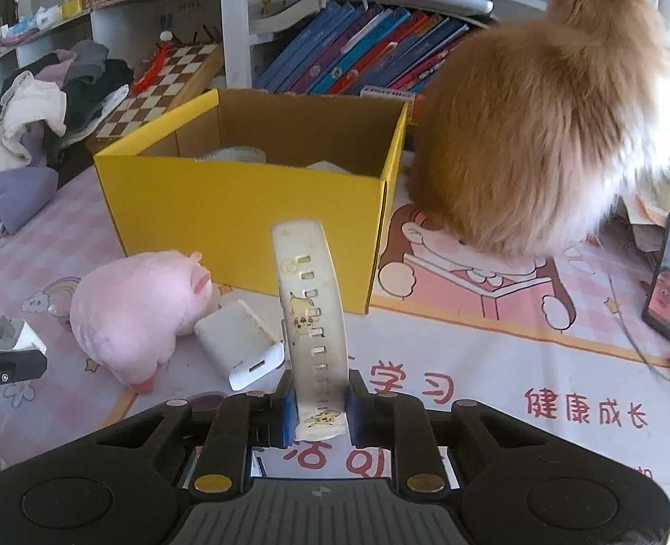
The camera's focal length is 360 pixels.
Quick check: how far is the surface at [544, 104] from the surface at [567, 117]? 2.6 centimeters
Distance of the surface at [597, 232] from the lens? 40.1 centimeters
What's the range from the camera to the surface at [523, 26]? 28.6 centimeters
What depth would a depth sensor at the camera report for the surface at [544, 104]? 27.0 centimeters
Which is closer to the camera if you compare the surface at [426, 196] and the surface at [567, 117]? The surface at [567, 117]
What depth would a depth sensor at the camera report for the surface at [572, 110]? 26.3 centimeters
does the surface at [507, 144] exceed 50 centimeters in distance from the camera No
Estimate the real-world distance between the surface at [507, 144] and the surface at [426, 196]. 12.0 centimeters
